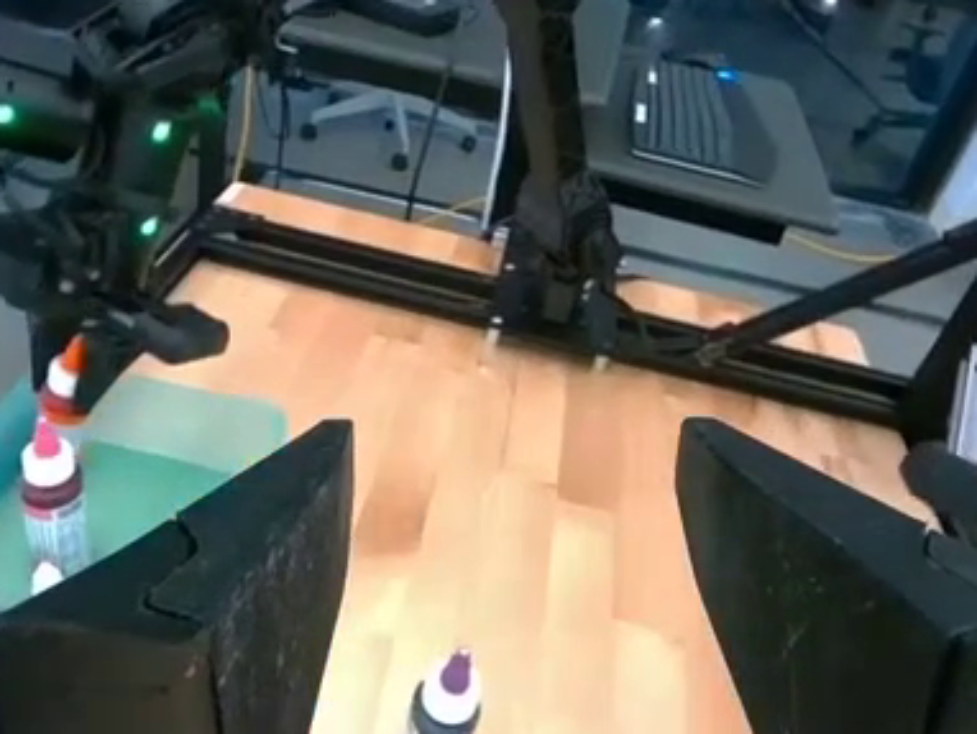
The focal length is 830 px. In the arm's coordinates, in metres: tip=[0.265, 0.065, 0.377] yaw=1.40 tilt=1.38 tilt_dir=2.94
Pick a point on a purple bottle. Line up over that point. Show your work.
Purple bottle: pixel (446, 709)
Spot straight below the gripper: below the image
Offset right in the image ~ 0.054 m
Offset up in the image ~ 0.157 m
Image right, in the arm's axes = (cos(yaw), sin(yaw)) = (cos(1.40), sin(1.40)) = (0.170, 0.985)
Image up, in the arm's axes = (-sin(yaw), cos(yaw)) = (-0.985, 0.170)
Move = offset right * image right + offset up * image up = 0.054 * (0.170, 0.985) + 0.157 * (-0.985, 0.170) = (-0.145, 0.080) m
Target = tip + move = (0.265, 0.065) + (-0.145, 0.080) = (0.120, 0.145) m
Length of the move = sqrt((-0.145)**2 + 0.080**2) = 0.166 m
Lined up to begin with (within 0.02 m)? 0.166 >= 0.02, so no
